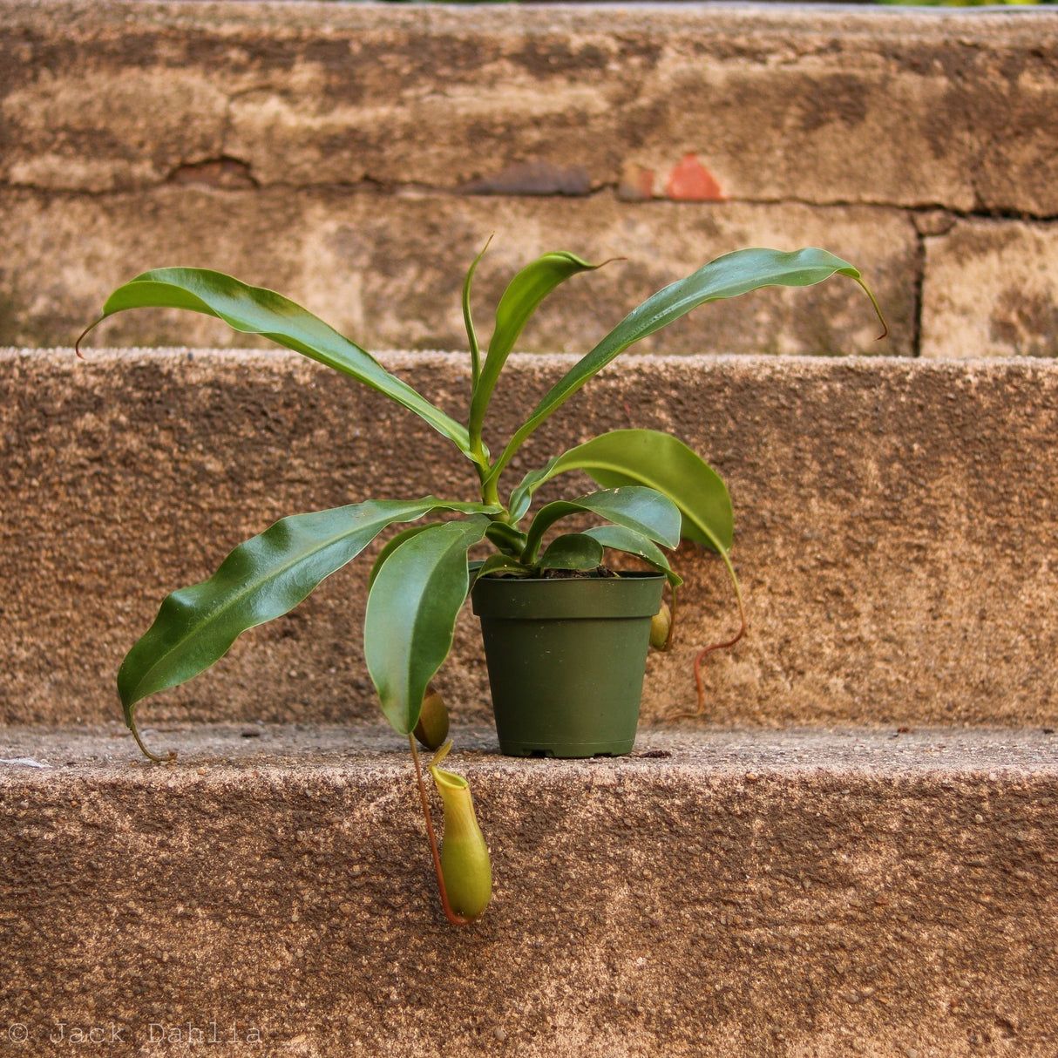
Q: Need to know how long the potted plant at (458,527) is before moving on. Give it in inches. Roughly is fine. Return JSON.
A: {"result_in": 17}
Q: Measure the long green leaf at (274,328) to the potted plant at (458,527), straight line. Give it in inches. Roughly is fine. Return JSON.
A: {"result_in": 6}
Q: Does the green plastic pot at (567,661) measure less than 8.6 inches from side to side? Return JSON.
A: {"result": true}
